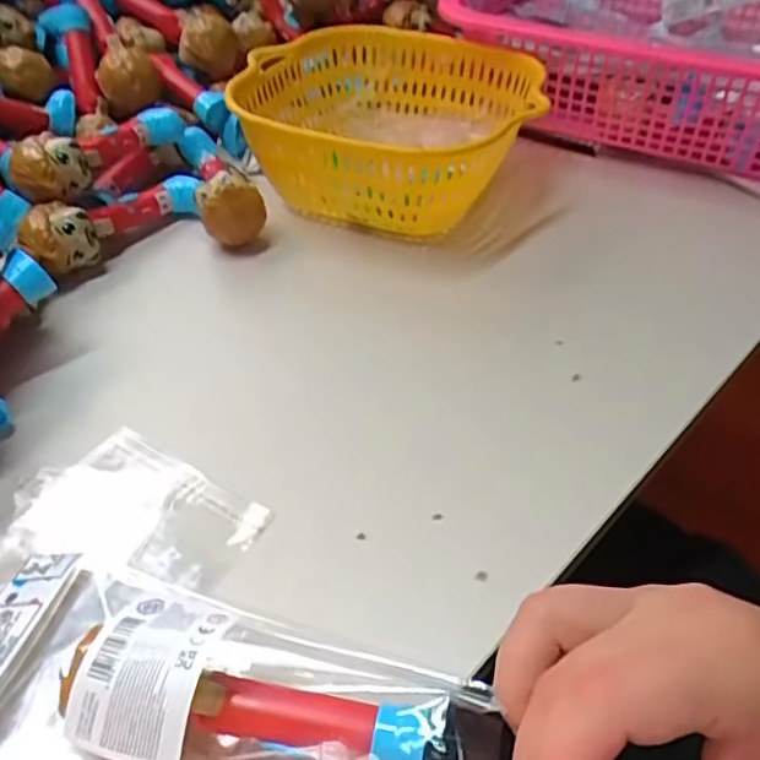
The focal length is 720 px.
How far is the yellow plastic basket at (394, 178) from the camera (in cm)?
52.6
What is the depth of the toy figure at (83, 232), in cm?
46.7
